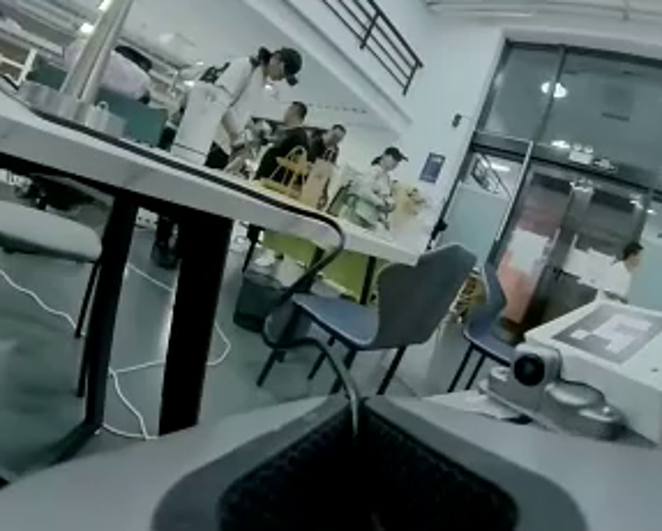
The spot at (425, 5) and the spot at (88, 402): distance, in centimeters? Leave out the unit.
643.6
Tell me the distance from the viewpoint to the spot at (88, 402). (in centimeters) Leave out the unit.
76.6
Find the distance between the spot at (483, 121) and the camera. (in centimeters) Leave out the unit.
469.0
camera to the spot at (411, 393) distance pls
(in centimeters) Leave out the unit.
184.5
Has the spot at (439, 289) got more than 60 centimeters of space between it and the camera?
Yes
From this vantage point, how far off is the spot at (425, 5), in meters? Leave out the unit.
4.703
